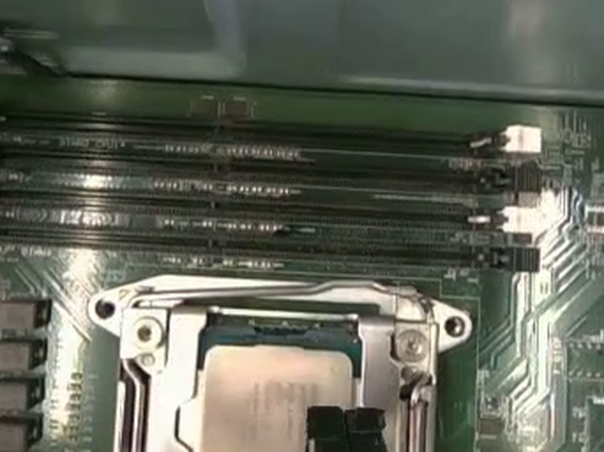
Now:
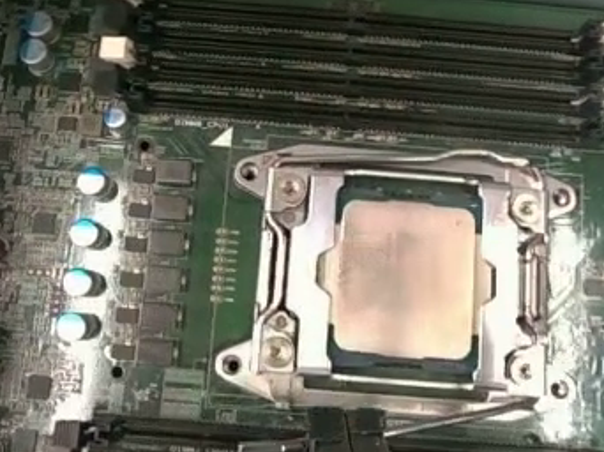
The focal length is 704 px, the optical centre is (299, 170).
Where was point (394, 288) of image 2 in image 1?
[262, 444]
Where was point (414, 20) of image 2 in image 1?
[290, 125]
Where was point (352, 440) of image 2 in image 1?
on the gripper
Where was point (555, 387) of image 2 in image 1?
out of view
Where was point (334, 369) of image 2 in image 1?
out of view
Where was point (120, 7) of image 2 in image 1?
out of view
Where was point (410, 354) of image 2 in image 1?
out of view
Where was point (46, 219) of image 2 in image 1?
out of view
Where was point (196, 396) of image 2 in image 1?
out of view
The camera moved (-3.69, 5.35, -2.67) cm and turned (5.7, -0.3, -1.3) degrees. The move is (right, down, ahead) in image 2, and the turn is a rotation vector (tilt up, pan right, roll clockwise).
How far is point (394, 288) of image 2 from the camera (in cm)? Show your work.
In image 1: (262, 444)
Lens distortion: small
With the camera's turn undone = (262, 444) rotated by (-5.7, 0.3, 1.3) degrees = (257, 527)
Shift in y = 527 - 288 = 239 px
Pixels from centre = 527 - 170 = 357 px
Depth = (focal length * move down - pixels from centre * move ahead) / shift = (704 * 5.35 - 357 * (-2.67)) / 239 = (3766.4 - (-953.19)) / 239 = 4719.59 / 239 = 19.7 cm
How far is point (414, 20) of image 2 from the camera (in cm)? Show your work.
In image 1: (290, 125)
Lens distortion: small
With the camera's turn undone = (290, 125) rotated by (-5.7, 0.3, 1.3) degrees = (294, 195)
Shift in y = 195 - 20 = 175 px
Pixels from centre = 195 - 170 = 25 px
Depth = (focal length * move down - pixels from centre * move ahead) / shift = (704 * 5.35 - 25 * (-2.67)) / 175 = (3766.4 - (-66.75)) / 175 = 3833.15 / 175 = 21.9 cm
